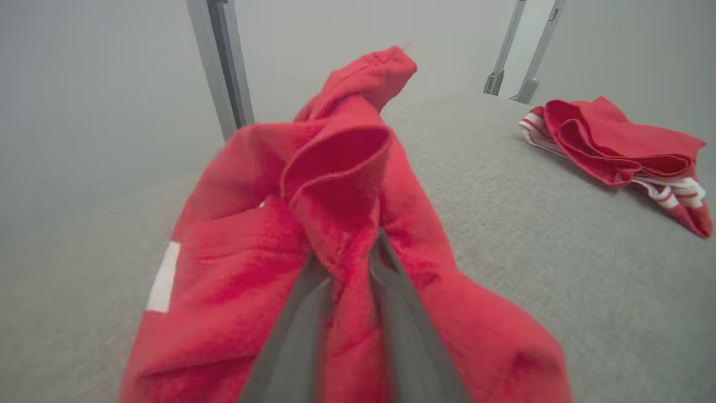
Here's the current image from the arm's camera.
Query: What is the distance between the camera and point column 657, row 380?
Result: Close to 126 mm.
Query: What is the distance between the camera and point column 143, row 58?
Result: Close to 389 mm.
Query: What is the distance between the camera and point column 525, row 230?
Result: Close to 198 mm.
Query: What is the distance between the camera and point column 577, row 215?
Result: Close to 215 mm.
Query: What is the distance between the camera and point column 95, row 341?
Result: Close to 125 mm.
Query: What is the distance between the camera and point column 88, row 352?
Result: Close to 121 mm.
